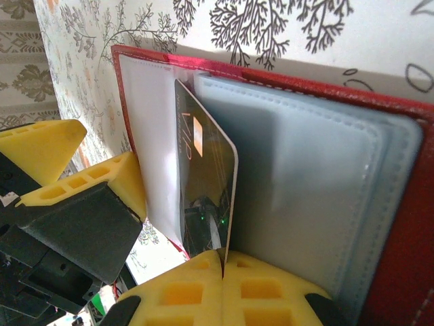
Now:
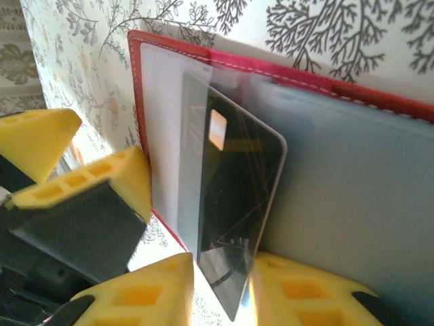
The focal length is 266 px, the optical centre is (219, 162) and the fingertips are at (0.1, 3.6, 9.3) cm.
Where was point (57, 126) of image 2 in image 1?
[64, 135]
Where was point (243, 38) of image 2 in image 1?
[195, 39]
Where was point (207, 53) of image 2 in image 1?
[165, 57]
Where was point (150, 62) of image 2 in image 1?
[127, 71]
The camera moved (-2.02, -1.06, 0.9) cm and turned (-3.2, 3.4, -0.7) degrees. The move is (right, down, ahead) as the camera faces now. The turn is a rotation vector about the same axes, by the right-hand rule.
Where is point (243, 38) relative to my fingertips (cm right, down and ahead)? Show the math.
In image 1: (195, 39)
Lens distortion: small
Corrected for the turn = (195, 39) rotated by (3.2, -3.4, 0.7) degrees = (180, 19)
Shift in x = 180 − 243 = -63 px
Pixels from centre = 180 − 219 = -39 px
Depth = (focal length × move right − pixels from centre × move ahead) / shift = (266 × (-2.02) − (-39) × 0.9) / (-63) = (-537.32 − (-35.1)) / (-63) = -502.22 / (-63) = 8.0 cm
Right of the camera = (x − centre x) × depth / focal length = (243 − 219) × 8.0 / 266 = 0.7 cm
Down from the camera = (y − centre y) × depth / focal length = (38 − 162) × 8.0 / 266 = -3.7 cm
From the fingertips = (right, down, depth) − fingertips = (0.7, -3.7, 8.0) − (0.1, 3.6, 9.3) = (0.6, -7.3, -1.3) cm
Between the fingers? no
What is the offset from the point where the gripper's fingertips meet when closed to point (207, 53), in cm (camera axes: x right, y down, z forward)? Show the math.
In image 1: (165, 57)
Lens distortion: small
Corrected for the turn = (165, 57) rotated by (3.2, -3.4, 0.7) degrees = (148, 37)
Shift in x = 148 − 207 = -59 px
Pixels from centre = 148 − 219 = -71 px
Depth = (focal length × move right − pixels from centre × move ahead) / shift = (266 × (-2.02) − (-71) × 0.9) / (-59) = (-537.32 − (-63.9)) / (-59) = -473.42 / (-59) = 8.0 cm
Right of the camera = (x − centre x) × depth / focal length = (207 − 219) × 8.0 / 266 = -0.4 cm
Down from the camera = (y − centre y) × depth / focal length = (53 − 162) × 8.0 / 266 = -3.3 cm
From the fingertips = (right, down, depth) − fingertips = (-0.4, -3.3, 8.0) − (0.1, 3.6, 9.3) = (-0.5, -6.9, -1.3) cm
Between the fingers? no
